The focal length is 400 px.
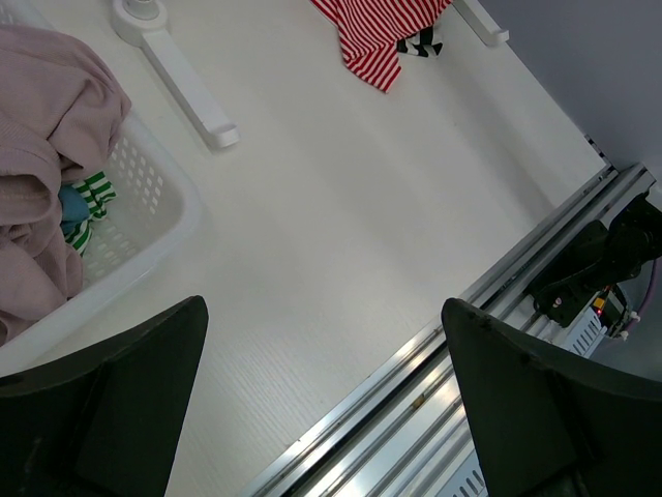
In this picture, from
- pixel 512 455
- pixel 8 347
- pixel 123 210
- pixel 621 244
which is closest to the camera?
pixel 512 455

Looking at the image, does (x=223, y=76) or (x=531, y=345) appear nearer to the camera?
(x=531, y=345)

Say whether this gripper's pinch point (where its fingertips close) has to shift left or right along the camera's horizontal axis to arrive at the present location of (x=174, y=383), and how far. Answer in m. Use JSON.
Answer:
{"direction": "left", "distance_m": 0.044}

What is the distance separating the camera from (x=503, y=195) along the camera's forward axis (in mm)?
567

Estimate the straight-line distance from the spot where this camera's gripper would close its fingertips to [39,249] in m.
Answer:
0.239

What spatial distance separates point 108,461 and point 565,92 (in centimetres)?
87.2

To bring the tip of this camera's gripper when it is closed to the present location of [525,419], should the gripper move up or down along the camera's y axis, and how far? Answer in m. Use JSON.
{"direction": "down", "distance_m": 0.017}

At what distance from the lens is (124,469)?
8.8 cm

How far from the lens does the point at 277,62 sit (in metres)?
0.510

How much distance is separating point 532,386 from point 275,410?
32.0cm

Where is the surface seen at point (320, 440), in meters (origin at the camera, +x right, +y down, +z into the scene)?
(-0.012, 0.174, 0.372)

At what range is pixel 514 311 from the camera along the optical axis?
0.503 meters

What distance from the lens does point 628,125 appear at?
0.701 meters

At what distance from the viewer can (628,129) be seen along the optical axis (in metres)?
0.704

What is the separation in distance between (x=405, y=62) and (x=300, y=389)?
482 mm

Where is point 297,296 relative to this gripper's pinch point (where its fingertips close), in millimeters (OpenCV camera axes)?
(-34, 26, 263)

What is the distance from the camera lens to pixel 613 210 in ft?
2.114

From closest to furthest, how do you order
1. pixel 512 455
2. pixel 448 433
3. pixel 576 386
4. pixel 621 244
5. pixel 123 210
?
pixel 576 386 → pixel 512 455 → pixel 123 210 → pixel 448 433 → pixel 621 244

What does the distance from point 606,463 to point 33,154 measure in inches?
12.18

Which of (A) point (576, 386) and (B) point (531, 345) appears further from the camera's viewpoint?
(B) point (531, 345)

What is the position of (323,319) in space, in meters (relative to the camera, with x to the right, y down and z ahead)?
(-0.010, 0.069, 0.414)

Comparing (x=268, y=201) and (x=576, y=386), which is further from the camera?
(x=268, y=201)

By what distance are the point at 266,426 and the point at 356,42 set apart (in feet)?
1.638

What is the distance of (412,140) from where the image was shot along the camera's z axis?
21.37 inches

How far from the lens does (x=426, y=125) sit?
562mm

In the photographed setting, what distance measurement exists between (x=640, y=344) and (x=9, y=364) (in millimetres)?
703

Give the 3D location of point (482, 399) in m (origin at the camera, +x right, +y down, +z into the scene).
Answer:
(0.042, 0.041, 0.111)
